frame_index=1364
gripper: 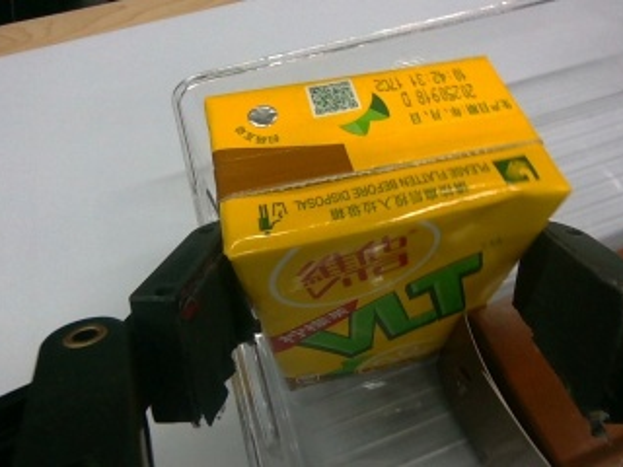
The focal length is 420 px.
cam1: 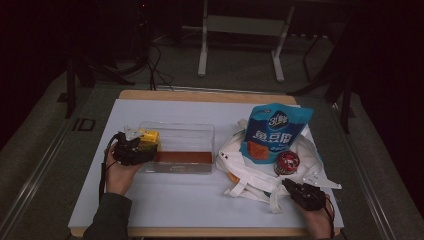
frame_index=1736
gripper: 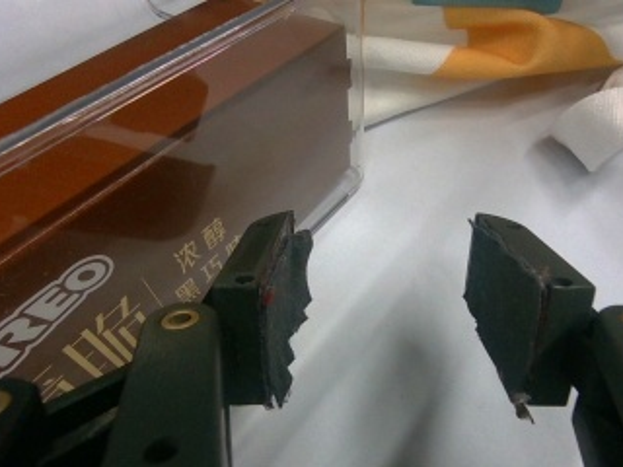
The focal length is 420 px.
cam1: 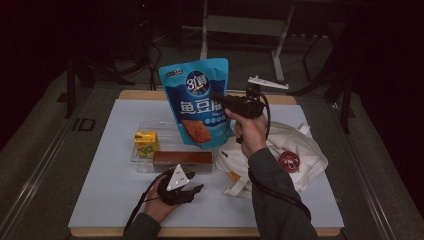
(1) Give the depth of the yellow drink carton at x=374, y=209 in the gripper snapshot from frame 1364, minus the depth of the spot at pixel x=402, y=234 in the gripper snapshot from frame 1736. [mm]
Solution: -85
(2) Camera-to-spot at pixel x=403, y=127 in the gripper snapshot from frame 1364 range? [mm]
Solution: 67
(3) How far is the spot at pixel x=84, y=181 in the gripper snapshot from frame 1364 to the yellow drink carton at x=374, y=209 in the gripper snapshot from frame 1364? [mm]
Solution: 219
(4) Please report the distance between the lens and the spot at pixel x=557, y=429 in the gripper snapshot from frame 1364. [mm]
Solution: 98
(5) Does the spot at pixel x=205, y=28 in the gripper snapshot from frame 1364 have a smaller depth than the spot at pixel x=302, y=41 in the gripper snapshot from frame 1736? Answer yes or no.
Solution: no
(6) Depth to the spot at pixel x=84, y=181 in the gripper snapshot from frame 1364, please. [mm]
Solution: 236
